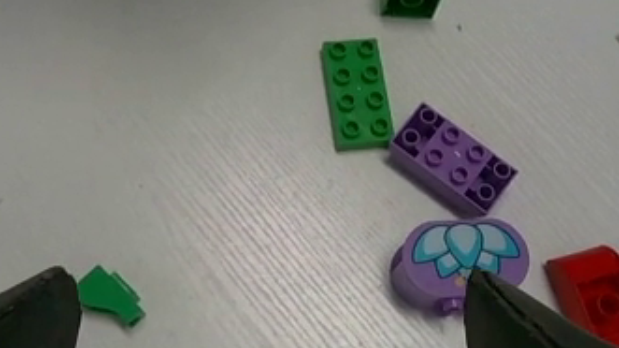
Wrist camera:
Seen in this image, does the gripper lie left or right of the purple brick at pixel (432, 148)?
left
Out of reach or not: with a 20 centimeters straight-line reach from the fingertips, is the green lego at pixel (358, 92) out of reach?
yes
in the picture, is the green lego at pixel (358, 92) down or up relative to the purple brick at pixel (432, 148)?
up
